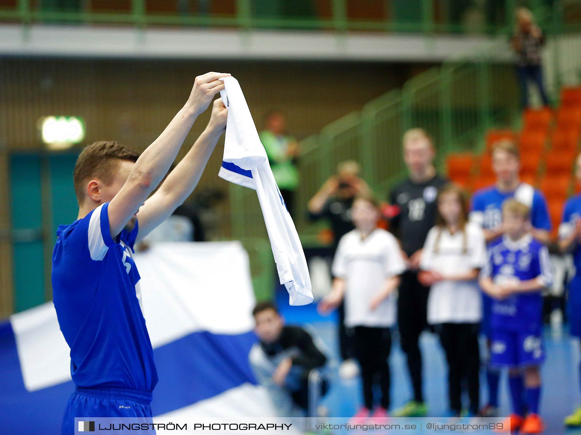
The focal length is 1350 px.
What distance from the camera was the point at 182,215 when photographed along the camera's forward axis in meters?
12.1

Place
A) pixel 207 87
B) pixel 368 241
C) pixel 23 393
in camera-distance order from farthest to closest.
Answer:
pixel 368 241 > pixel 23 393 > pixel 207 87

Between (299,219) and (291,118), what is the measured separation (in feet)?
10.4

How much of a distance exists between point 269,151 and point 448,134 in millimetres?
4769

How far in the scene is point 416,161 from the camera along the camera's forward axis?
11217mm

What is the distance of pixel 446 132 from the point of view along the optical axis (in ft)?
76.0

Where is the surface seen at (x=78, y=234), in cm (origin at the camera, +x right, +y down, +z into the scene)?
(-65, 5, 415)

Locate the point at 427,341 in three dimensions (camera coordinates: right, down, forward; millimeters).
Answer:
(1798, 1636, 17716)

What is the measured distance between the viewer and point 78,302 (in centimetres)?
429

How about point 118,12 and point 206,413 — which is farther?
point 118,12

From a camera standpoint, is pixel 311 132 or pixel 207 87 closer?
pixel 207 87

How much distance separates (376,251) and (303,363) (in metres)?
1.88

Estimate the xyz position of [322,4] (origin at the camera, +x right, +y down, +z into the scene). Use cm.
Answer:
(60, -399, 2525)

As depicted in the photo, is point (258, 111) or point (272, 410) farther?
point (258, 111)

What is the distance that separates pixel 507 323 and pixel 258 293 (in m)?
7.66

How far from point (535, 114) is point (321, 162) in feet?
13.0

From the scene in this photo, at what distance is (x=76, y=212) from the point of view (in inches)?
796

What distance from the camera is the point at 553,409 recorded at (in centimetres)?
1043

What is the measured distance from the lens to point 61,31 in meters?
21.1

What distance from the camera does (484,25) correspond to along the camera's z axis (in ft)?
84.4

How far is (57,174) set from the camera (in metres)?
23.6

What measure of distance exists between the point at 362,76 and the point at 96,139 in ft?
19.2

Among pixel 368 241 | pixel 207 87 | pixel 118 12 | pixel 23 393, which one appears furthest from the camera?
pixel 118 12
